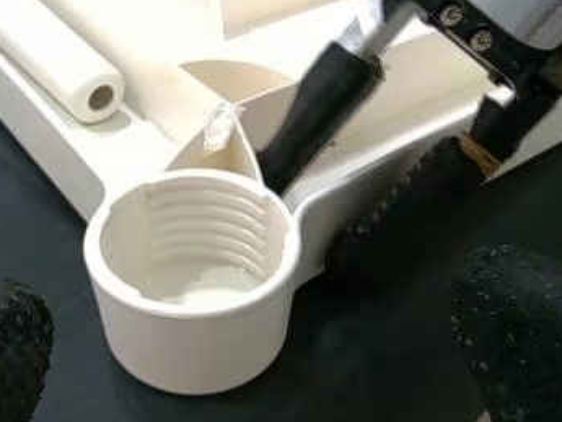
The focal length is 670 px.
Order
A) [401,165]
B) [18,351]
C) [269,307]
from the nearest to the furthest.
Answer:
[18,351], [269,307], [401,165]

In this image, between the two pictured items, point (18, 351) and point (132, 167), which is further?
point (132, 167)

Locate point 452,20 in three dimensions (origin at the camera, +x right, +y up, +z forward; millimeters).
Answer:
(40, 45, 163)

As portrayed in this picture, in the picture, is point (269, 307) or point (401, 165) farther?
point (401, 165)

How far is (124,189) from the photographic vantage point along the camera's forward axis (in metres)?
0.188

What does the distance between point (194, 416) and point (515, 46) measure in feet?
0.405

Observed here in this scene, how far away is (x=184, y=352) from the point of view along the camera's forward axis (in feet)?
0.558

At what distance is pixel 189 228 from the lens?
20.4 centimetres

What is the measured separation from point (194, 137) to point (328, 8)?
7.10 inches

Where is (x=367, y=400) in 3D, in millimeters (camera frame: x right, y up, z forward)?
(26, -57, 202)

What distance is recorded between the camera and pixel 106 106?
259 millimetres

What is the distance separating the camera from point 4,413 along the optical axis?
0.075 metres

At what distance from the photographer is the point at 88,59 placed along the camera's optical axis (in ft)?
0.840

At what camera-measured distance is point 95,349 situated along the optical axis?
192mm

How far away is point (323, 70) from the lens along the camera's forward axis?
200mm

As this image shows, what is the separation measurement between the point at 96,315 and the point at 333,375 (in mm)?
75

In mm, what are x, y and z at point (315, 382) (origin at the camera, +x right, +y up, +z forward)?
(10, -50, 195)

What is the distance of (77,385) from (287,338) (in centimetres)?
6.4

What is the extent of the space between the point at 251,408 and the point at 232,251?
0.049m

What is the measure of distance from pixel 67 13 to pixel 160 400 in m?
0.180

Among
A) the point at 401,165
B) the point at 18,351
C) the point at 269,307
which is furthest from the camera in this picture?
the point at 401,165

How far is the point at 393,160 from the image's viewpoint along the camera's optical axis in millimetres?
216
